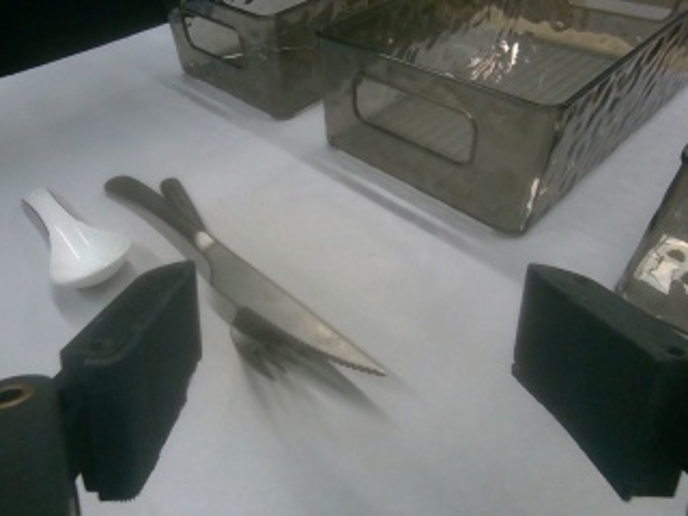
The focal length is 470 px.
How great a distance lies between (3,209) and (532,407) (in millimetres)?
327

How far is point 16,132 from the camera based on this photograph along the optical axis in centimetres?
36.0

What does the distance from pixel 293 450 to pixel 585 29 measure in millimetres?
423

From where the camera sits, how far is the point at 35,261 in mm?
256

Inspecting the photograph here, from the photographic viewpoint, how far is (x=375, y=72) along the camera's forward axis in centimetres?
25.8

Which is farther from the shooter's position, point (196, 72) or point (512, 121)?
point (196, 72)

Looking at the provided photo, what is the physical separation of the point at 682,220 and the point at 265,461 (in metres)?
0.182

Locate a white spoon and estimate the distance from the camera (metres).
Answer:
[80, 248], 0.247 metres

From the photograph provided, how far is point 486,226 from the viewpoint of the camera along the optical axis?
0.869ft

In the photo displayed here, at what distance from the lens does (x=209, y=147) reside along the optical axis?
334 millimetres

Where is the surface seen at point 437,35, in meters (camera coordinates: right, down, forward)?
(0.072, -0.172, 0.365)

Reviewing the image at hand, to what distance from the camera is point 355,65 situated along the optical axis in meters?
0.266

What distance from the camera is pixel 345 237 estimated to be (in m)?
0.263

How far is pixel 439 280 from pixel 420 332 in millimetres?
34

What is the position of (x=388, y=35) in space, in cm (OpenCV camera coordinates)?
(3.0, -15.3, 32.3)

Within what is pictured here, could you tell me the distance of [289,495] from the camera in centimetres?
16.8

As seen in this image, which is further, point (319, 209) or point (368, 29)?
point (368, 29)

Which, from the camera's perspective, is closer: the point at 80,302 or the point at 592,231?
the point at 80,302

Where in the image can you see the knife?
(259,295)
